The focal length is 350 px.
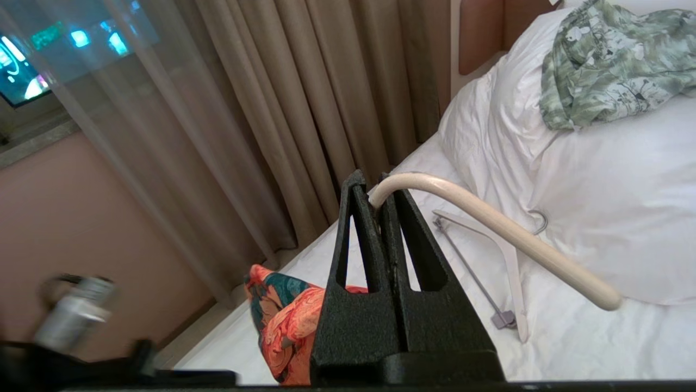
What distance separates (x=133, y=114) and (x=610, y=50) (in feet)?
4.89

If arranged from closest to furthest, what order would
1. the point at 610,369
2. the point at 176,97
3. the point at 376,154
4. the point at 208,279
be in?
1. the point at 610,369
2. the point at 176,97
3. the point at 208,279
4. the point at 376,154

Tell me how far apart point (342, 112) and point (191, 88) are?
0.73m

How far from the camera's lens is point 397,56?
1902 mm

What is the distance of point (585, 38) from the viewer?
0.81m

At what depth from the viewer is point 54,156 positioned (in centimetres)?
121.3

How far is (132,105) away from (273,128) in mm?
526

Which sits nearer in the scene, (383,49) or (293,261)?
(293,261)

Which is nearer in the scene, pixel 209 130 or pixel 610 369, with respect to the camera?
pixel 610 369

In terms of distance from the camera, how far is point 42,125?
117.1cm

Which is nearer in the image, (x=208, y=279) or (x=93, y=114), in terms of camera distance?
(x=93, y=114)

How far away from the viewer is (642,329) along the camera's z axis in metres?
0.73

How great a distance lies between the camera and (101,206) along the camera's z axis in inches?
53.74

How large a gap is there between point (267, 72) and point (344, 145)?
1.729 feet

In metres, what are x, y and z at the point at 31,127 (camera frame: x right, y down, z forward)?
(-1.068, -0.237, 1.167)

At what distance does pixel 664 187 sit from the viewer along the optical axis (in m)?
0.70

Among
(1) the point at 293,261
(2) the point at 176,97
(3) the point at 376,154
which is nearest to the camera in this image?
(1) the point at 293,261

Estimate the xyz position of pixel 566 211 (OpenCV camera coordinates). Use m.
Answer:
(0.519, 0.033, 0.829)

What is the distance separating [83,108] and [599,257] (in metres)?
1.60

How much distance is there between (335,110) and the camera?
174.1 centimetres

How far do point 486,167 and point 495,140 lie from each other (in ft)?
0.29

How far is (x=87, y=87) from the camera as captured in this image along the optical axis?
1185 millimetres

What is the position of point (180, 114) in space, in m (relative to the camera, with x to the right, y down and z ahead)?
(-0.663, -0.330, 1.374)
